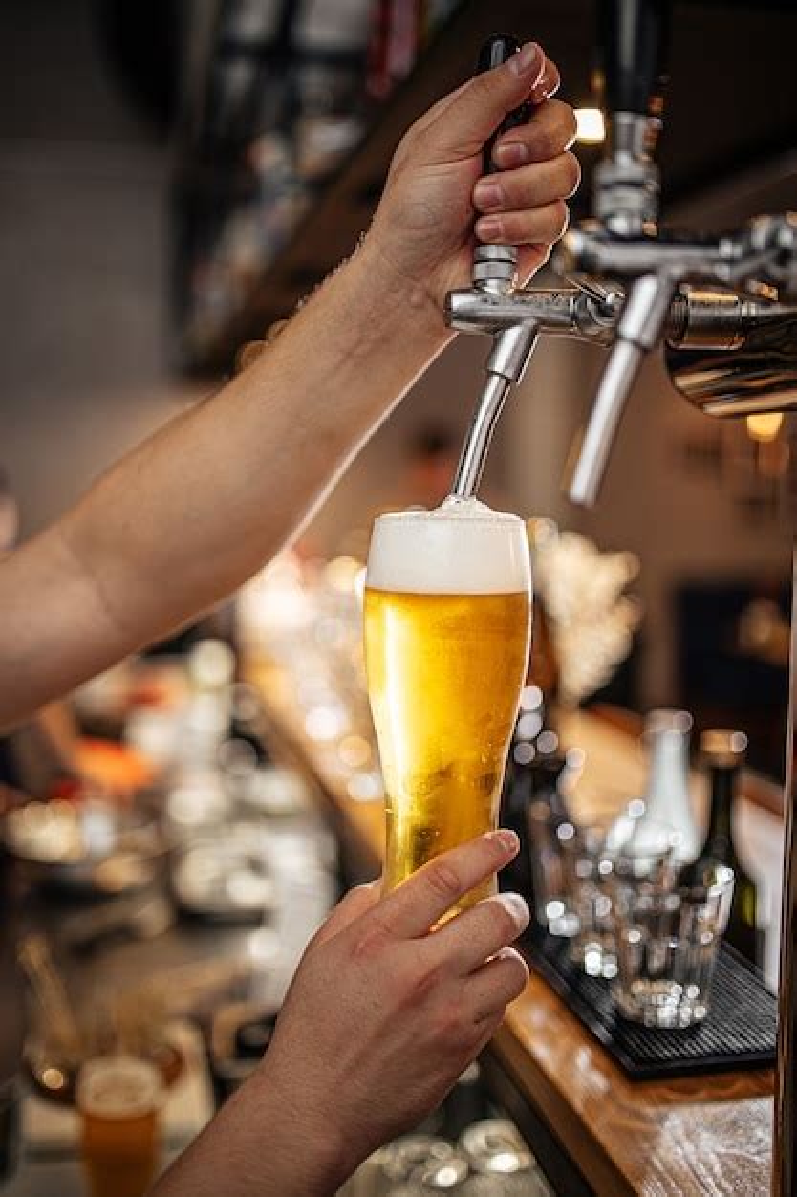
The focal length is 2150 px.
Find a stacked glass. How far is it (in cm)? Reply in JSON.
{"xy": [643, 918], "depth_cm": 152.7}
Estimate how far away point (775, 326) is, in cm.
117.5
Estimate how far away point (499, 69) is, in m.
1.339
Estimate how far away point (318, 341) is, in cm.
156.1
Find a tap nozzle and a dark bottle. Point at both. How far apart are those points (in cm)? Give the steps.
Tap nozzle: at (620, 381), depth ≈ 106.9 cm
Dark bottle: at (723, 838), depth ≈ 191.9 cm
Gap in the image plane ≈ 36.8 cm
Depth gap = 191.9 - 106.9 = 85.0 cm
Total distance = √(gap in the image plane² + depth gap²) = √(36.8² + 85.0²) = 92.6 cm
